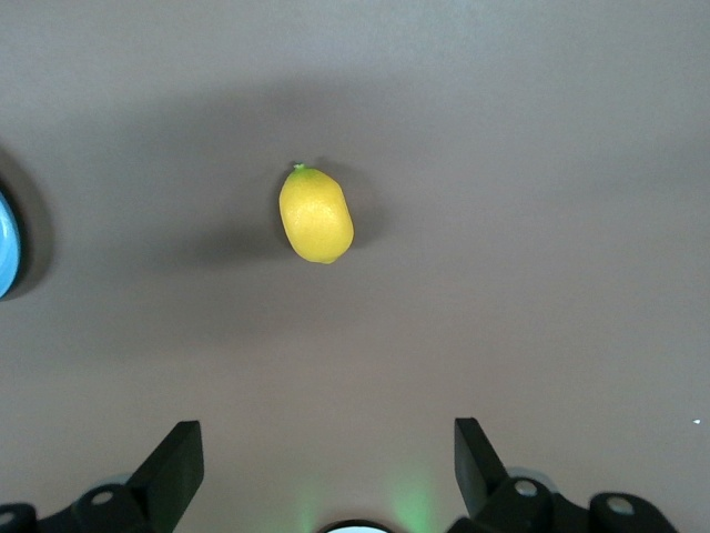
Input: If a hand at the photo's centre retreats from the blue plate near (8, 224), does it go right or left?
Output: right
Input: Would someone who claims the blue plate near (8, 224) lies left of the image centre be mistaken?
Output: no
